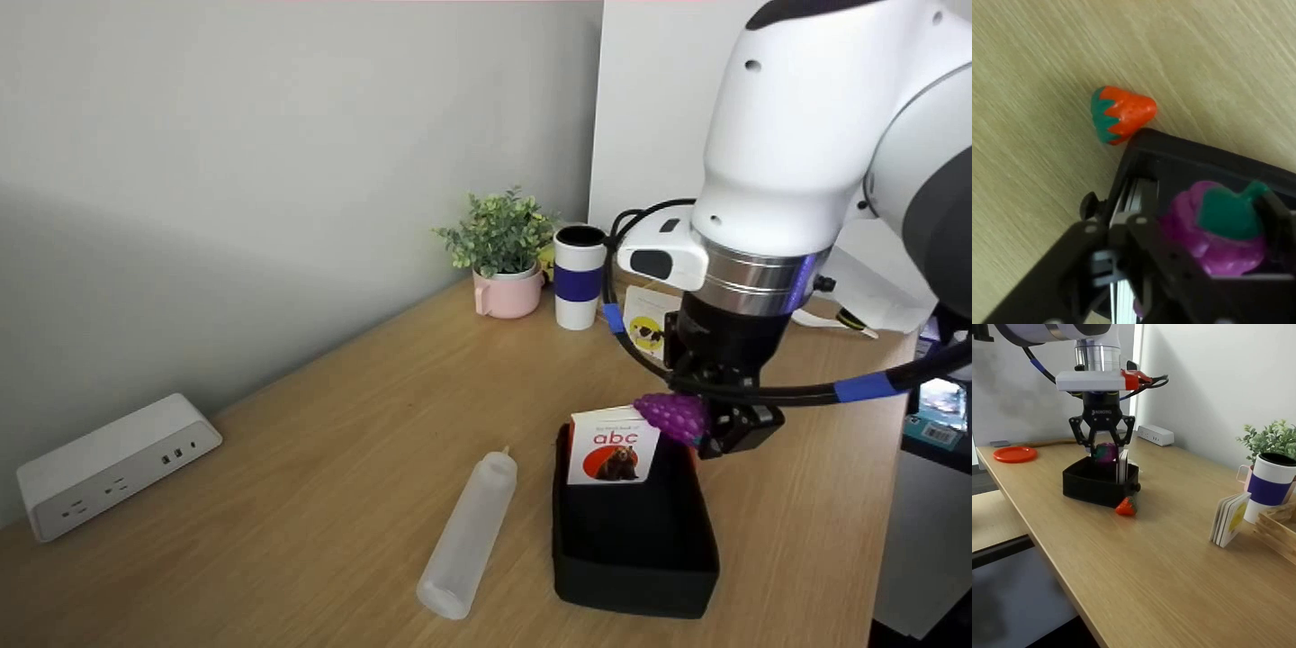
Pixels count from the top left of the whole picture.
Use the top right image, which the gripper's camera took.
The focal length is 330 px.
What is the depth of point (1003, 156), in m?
0.30
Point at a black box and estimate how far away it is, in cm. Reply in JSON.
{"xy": [1240, 160], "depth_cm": 26.1}
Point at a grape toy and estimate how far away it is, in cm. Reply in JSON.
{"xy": [1204, 252], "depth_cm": 13.2}
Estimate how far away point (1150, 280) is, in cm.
10.2
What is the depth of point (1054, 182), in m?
0.30
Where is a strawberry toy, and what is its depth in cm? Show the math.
Position in the image: (1129, 112)
Opposite edges: (1090, 109), (1144, 125)
Apparent size = √((1144 − 1090)² + (125 − 109)²) = 56 px
True size ≈ 4.1 cm
Depth = focal length × true size ÷ apparent size = 330 × 4.1 ÷ 56 = 24.2 cm
